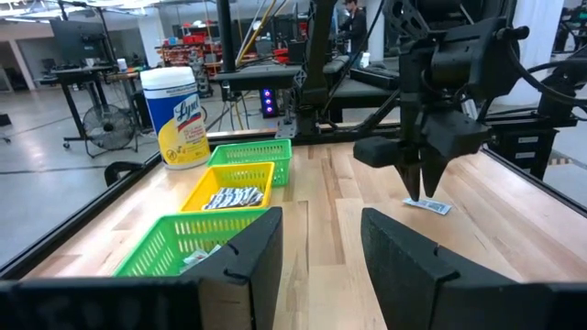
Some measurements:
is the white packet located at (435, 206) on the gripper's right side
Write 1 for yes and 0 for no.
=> 1
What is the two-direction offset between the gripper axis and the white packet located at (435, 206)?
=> 21.5 centimetres right; 16.9 centimetres down
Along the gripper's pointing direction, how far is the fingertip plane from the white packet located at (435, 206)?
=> 33.7 centimetres
